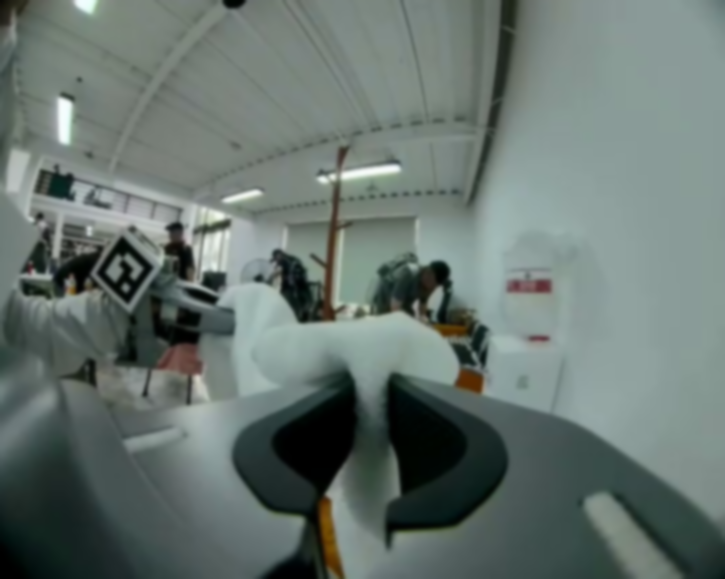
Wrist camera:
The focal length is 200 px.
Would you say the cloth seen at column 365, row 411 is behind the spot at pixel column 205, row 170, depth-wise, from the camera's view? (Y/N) N
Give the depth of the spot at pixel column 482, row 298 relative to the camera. 2.38 metres
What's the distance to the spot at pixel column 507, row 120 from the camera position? 1.07 metres
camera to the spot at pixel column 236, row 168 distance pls 2.77 metres
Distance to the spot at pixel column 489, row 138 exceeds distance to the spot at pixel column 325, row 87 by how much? 0.26 metres
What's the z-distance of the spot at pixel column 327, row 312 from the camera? 0.86 metres
